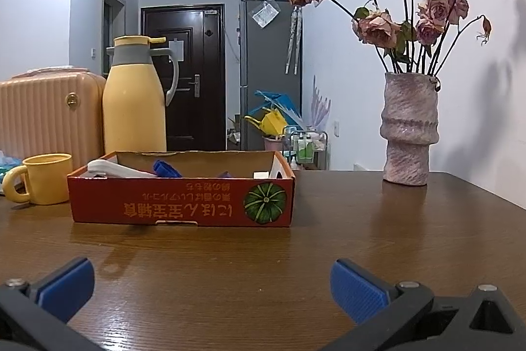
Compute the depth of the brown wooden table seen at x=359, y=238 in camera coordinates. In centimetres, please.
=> Estimated at 45.5 centimetres.
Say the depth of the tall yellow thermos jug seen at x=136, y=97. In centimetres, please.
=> 73.4 centimetres from the camera.
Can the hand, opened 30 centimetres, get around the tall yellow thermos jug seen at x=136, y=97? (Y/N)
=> Y
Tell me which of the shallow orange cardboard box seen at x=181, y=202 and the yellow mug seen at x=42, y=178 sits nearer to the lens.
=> The shallow orange cardboard box is in front.
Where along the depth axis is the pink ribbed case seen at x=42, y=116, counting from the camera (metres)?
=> 0.735 metres, roughly.
